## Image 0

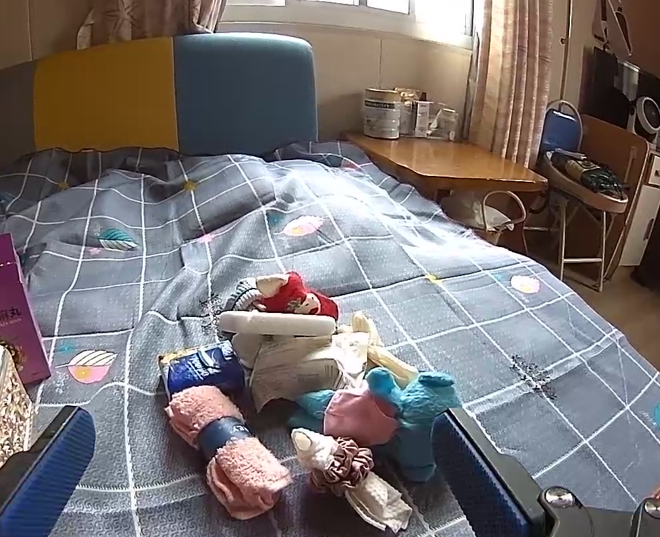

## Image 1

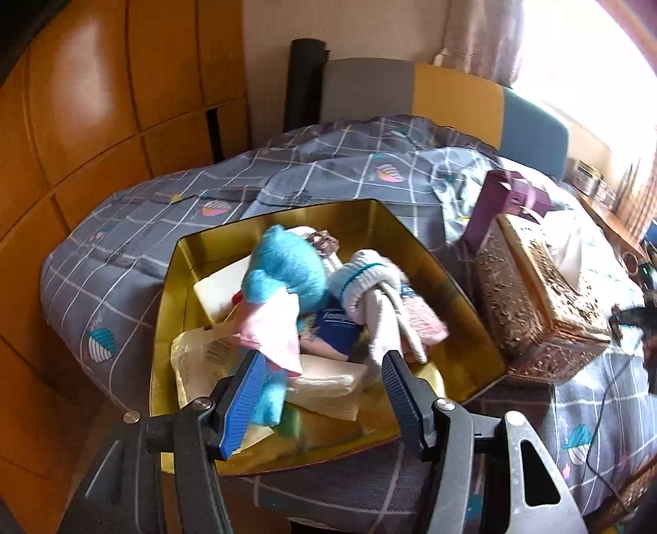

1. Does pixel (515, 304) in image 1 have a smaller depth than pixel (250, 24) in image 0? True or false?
True
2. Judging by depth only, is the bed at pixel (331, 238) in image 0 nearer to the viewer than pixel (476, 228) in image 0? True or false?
True
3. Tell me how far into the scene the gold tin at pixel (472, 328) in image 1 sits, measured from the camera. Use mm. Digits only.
197
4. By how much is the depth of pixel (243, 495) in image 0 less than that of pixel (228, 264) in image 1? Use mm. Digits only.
75
